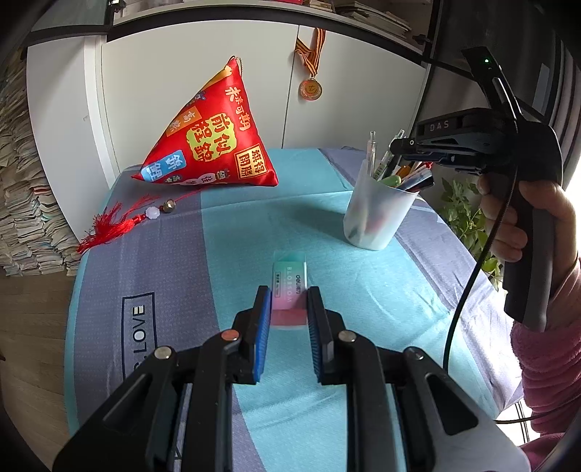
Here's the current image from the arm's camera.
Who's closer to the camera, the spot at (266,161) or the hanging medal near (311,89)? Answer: The spot at (266,161) is the nearer one.
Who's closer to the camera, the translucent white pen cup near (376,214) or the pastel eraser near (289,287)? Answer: The pastel eraser is the nearer one.
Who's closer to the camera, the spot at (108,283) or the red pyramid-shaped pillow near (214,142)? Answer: The spot at (108,283) is the nearer one.
